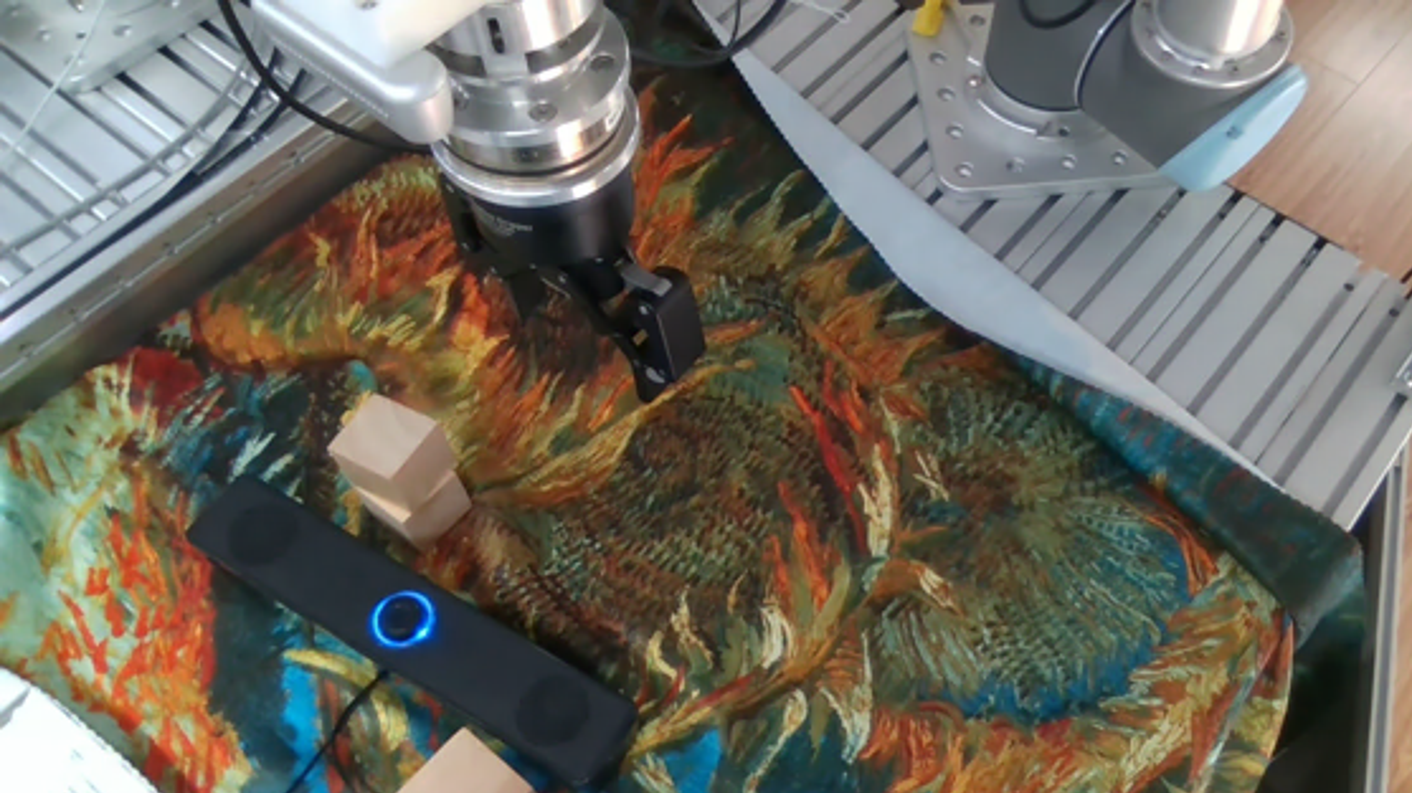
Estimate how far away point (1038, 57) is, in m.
0.941
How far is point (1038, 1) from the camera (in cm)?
90.8
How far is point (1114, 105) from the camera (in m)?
0.905
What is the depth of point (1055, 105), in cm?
98.3
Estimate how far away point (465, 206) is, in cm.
58.5
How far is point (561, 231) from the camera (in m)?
0.512
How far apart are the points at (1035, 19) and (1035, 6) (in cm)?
1.1
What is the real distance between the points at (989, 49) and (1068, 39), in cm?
10.0
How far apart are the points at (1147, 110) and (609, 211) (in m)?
0.515
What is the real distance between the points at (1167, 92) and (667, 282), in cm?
48.3
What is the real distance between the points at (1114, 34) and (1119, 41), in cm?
0.8
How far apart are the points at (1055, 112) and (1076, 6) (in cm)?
10.7
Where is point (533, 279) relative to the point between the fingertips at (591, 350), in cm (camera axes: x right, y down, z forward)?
-3.1, -3.8, -0.5
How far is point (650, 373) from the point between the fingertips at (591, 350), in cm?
6.0
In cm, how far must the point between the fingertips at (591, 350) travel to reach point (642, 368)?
6.8
